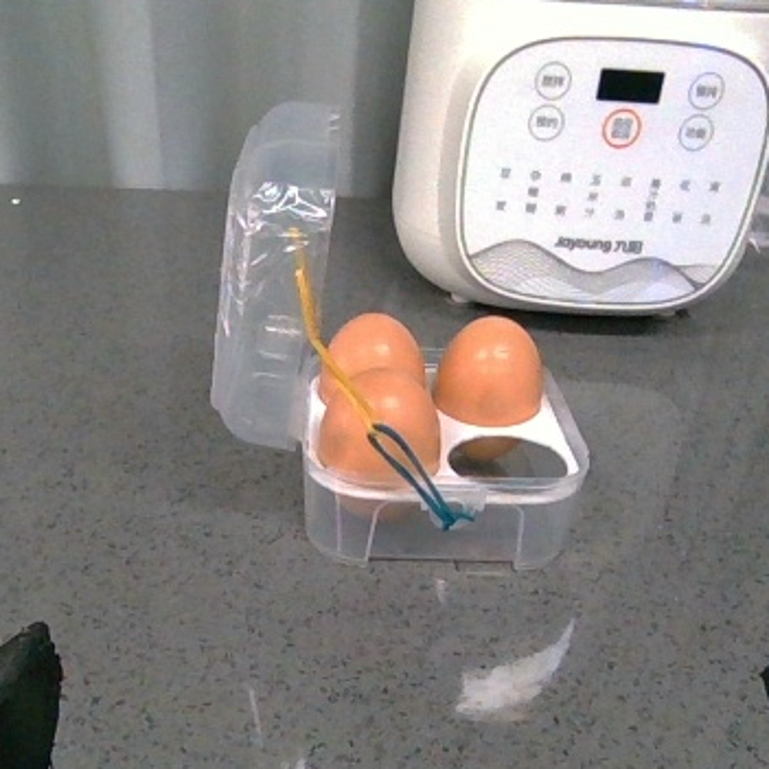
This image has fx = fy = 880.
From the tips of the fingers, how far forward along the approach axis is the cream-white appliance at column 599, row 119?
~14.8 inches
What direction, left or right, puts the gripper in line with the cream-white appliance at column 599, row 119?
right
